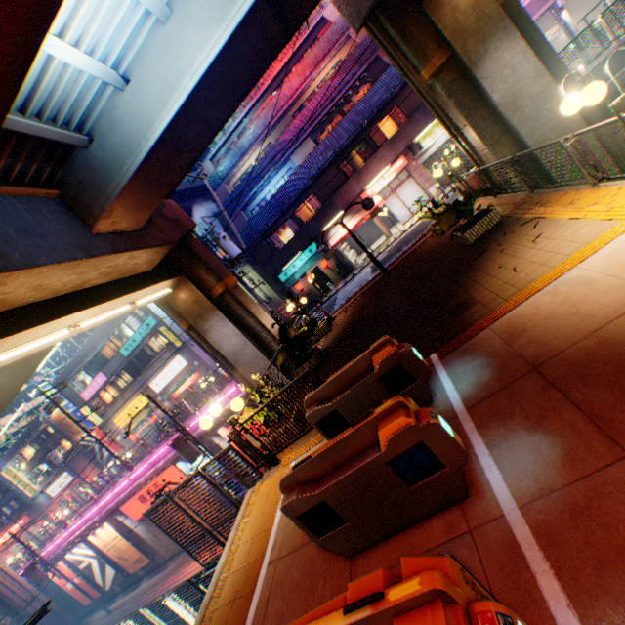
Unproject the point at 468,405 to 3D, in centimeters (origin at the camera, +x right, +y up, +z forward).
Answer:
(212, -127, 425)

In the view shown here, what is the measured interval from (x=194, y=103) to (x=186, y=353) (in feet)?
87.3

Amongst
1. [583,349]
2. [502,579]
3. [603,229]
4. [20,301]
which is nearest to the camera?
[502,579]

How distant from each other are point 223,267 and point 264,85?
22.0m

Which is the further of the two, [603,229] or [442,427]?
[603,229]

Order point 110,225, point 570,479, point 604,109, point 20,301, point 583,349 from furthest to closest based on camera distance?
point 604,109 → point 110,225 → point 20,301 → point 583,349 → point 570,479

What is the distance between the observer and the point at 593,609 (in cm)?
203

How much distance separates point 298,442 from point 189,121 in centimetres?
859

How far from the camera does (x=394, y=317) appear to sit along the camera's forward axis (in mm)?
9195

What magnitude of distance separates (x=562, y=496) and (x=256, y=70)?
1075 cm

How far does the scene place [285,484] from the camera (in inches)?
151

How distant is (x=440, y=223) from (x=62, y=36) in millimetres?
9514

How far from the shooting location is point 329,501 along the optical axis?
3.55 m

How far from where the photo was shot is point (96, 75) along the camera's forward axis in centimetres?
670

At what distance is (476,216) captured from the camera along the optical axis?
9.49 meters

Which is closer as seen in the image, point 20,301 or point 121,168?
point 20,301

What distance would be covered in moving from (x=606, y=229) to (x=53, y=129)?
433 inches

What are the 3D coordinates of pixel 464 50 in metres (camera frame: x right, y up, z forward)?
(4.78, 8.25, 9.84)

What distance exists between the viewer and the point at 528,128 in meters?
10.2

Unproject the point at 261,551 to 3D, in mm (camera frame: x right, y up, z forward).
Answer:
(-843, -3928, 5141)

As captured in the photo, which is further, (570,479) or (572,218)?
(572,218)

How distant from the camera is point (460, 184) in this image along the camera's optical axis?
1291cm

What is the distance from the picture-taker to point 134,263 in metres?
10.3
